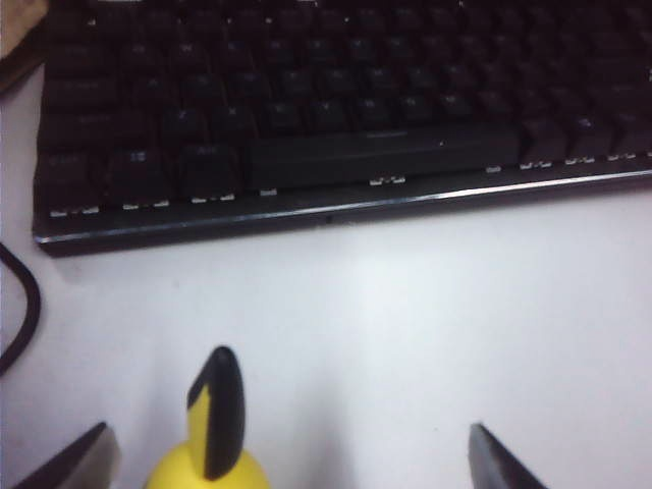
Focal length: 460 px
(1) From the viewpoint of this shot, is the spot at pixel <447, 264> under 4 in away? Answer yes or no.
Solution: No
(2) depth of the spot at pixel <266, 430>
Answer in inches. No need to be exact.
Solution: 6 in
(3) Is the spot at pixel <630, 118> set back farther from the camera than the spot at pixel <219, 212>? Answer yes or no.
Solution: Yes
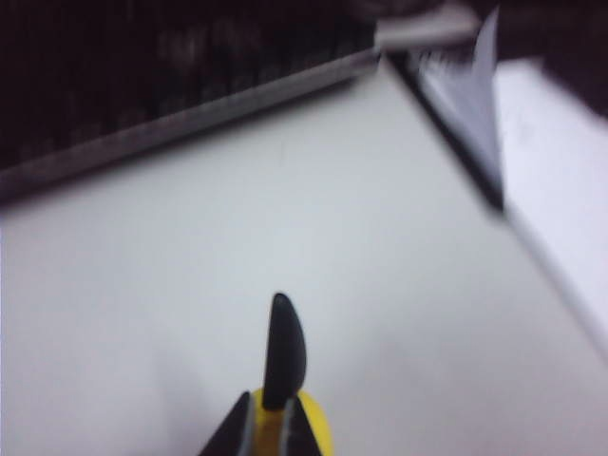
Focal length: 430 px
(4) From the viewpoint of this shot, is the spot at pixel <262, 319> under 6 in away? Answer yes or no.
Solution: No
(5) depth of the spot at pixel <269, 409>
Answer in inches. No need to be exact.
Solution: 4 in
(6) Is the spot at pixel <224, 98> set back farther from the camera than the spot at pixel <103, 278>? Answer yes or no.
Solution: Yes
